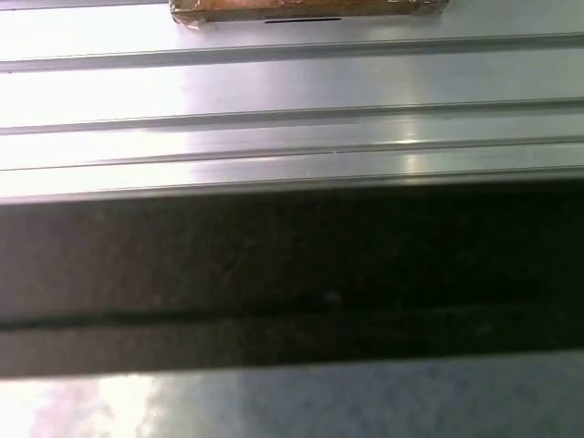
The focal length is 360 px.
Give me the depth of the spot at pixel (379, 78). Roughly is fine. Roughly 20 centimetres
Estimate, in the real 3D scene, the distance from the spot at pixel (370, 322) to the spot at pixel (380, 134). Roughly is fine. Roughly 10 centimetres
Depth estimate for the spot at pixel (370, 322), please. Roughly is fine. Roughly 20 centimetres
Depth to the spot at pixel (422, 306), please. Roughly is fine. Roughly 20 centimetres
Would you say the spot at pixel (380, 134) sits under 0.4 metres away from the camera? Yes
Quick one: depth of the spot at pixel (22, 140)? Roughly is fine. Roughly 20 centimetres
